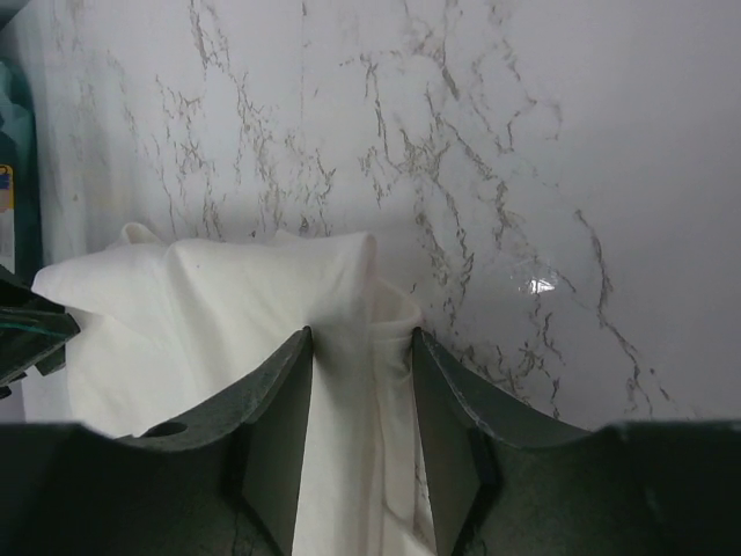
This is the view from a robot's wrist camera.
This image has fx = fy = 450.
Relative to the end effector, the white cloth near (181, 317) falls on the left.
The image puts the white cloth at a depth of 185 mm.
